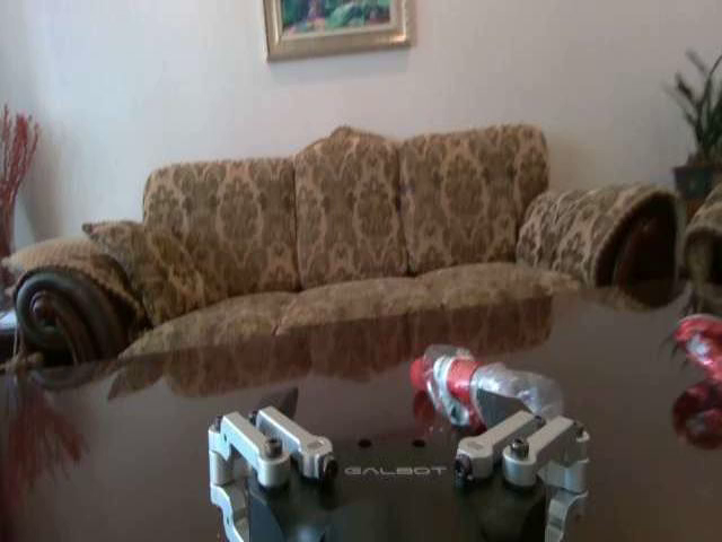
(1) Estimate the camera's range to pixel <526, 343>.
Solution: 0.59 m
(2) How long would a straight line from pixel <526, 343> to pixel <60, 206> be?
Solution: 2.43 m
(3) depth of pixel <172, 229>
Solution: 1.71 m
(4) Estimate the camera's range to pixel <192, 453>.
Solution: 0.41 m
(5) For pixel <390, 81> and pixel <478, 189>, how much farther from the camera is the first?
Solution: 0.28 m
(6) How far apart, point to point, are pixel <478, 189> and pixel <172, 229>?
Solution: 1.46 m
(7) What's the distance from my viewpoint to pixel <60, 206>?
Solution: 2.00 m
(8) What's the distance from my viewpoint to pixel <194, 103>?
Solution: 1.98 m
